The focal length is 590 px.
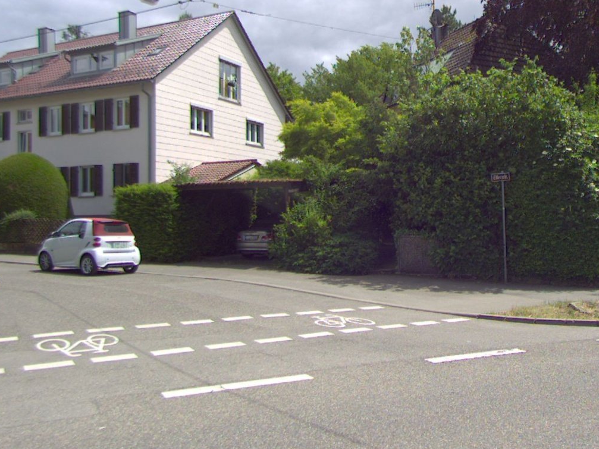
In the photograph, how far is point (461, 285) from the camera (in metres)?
13.6

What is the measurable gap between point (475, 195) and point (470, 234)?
980 millimetres

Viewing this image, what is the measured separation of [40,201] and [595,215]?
20.7 metres

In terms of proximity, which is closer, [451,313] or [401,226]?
[451,313]

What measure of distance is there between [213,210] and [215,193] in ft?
3.17

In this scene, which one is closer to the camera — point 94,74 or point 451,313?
point 451,313

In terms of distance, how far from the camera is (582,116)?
1460 centimetres

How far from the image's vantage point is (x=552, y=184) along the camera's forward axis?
14.2m

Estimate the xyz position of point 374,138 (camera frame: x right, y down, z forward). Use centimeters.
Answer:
(240, -264, 1848)

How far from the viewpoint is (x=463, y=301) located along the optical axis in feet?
36.0

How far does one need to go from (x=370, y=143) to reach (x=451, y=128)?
3794 millimetres

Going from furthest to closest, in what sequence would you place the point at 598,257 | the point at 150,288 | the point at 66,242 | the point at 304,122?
the point at 304,122 → the point at 66,242 → the point at 598,257 → the point at 150,288

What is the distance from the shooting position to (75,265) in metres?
18.1

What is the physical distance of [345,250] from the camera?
55.0 ft

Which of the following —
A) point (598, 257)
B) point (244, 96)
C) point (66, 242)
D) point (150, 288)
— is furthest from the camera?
point (244, 96)

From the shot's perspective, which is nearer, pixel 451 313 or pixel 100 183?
pixel 451 313

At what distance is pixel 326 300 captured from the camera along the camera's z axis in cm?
1161

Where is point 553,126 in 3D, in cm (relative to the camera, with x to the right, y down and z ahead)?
(670, -248, 1468)

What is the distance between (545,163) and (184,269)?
1044 cm

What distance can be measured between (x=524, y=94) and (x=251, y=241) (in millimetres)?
10348

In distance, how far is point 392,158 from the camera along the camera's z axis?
1705cm

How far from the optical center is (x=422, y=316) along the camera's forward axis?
32.5ft

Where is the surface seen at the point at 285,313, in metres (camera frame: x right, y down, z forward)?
(-0.22, 1.45, 10.14)
